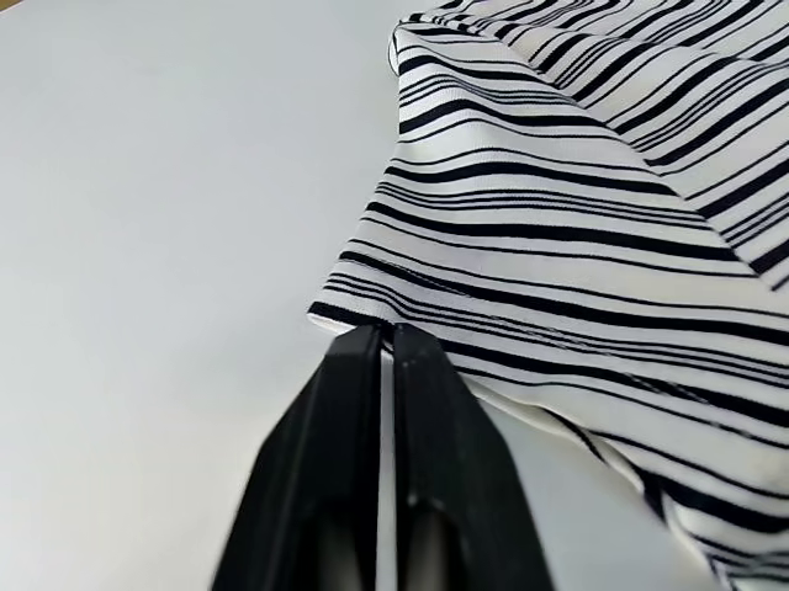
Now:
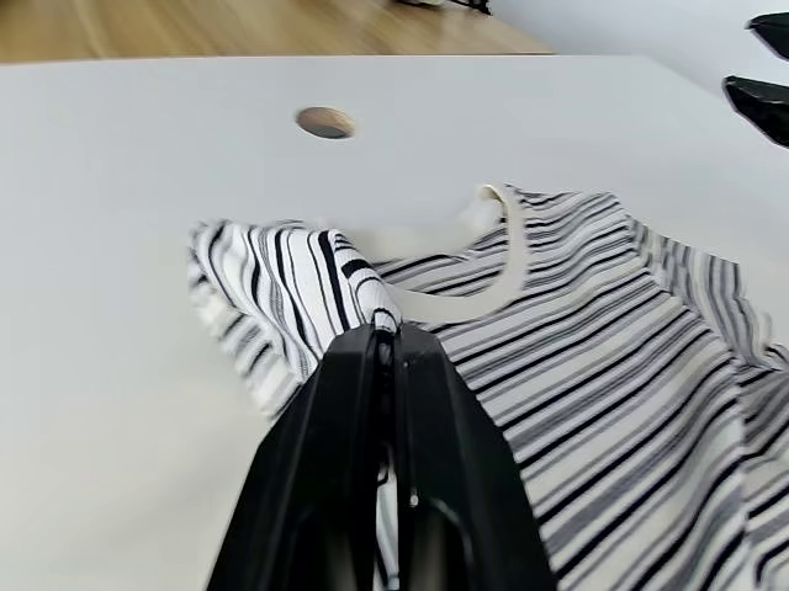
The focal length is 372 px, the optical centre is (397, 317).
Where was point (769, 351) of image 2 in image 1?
out of view
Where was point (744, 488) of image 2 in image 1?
out of view
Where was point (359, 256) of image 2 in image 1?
moved
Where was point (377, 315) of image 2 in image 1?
moved
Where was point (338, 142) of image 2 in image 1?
out of view
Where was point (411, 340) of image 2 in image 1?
on the gripper
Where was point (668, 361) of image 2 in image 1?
out of view
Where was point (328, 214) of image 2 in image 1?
out of view
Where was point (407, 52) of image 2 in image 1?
out of view
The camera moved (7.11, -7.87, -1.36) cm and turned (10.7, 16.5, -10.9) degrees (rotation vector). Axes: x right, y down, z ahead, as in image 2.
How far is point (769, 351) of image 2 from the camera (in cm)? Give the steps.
Same point in image 1: out of view, so can't triangulate
Estimated depth ≈ 24.8 cm
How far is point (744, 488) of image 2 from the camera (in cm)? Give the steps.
Same point in image 1: out of view, so can't triangulate
Estimated depth ≈ 18.1 cm
